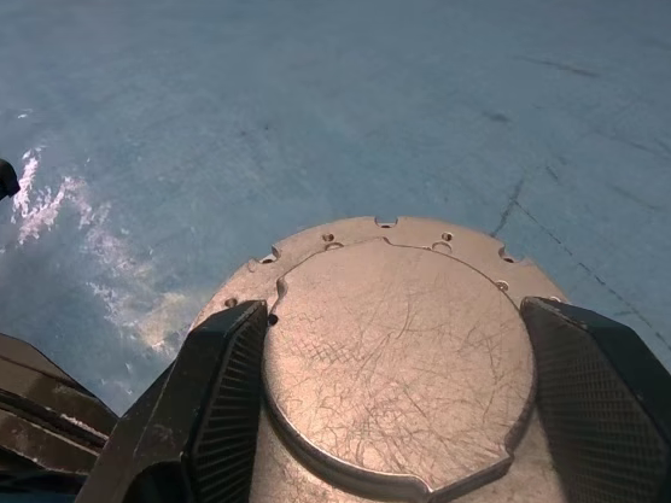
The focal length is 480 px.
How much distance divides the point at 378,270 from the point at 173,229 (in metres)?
0.102

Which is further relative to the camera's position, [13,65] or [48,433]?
[13,65]

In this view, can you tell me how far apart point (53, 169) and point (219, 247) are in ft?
0.305

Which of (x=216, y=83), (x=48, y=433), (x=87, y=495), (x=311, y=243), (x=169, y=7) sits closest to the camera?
(x=87, y=495)

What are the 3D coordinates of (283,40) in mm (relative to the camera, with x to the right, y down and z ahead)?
(-29, -118, 269)

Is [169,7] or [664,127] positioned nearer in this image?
[664,127]

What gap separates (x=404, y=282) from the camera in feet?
0.353

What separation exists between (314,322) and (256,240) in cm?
8.2

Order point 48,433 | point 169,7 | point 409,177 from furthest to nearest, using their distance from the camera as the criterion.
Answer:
point 169,7 > point 409,177 > point 48,433

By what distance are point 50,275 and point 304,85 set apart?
144 millimetres

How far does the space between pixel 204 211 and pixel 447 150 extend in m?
0.105

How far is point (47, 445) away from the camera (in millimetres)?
100

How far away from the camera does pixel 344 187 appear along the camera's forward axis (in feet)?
0.635

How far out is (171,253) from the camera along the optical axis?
0.174 metres

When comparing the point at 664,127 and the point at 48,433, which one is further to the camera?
the point at 664,127

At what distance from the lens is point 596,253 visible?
17.1 cm

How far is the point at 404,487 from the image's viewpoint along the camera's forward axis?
0.257 ft

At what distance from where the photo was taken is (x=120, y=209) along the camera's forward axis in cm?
19.1

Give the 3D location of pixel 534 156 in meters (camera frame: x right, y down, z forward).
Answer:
(0.085, -0.041, 0.203)

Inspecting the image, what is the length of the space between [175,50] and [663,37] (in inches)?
10.57

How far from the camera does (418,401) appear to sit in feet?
0.287

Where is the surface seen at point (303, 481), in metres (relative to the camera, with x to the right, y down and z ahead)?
(-0.006, 0.041, 0.083)

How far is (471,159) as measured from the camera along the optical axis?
203mm
